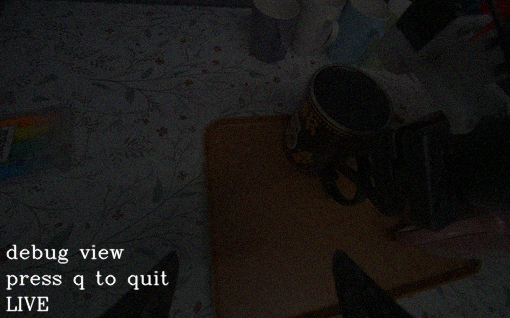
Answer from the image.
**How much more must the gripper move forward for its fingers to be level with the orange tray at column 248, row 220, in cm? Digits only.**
12.1

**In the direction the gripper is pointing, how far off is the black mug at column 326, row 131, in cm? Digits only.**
13.1

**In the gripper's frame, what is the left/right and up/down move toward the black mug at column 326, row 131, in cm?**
8.2 right, then 2.3 up

